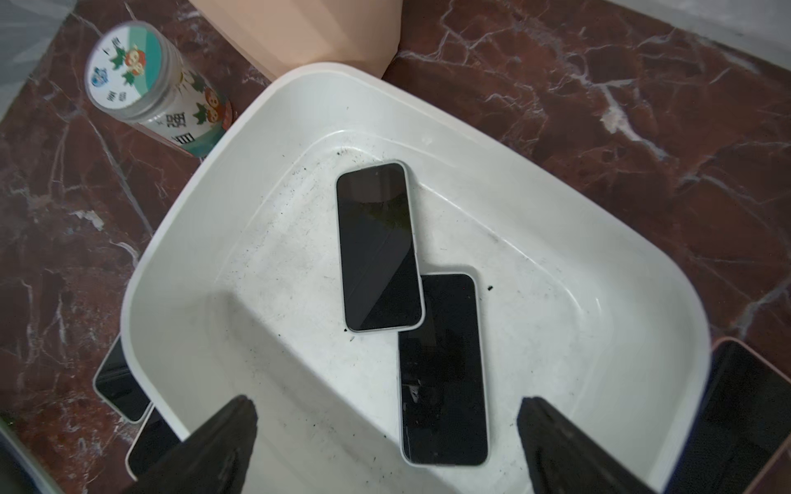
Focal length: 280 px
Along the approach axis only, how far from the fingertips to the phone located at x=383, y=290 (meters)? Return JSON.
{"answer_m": 0.146}
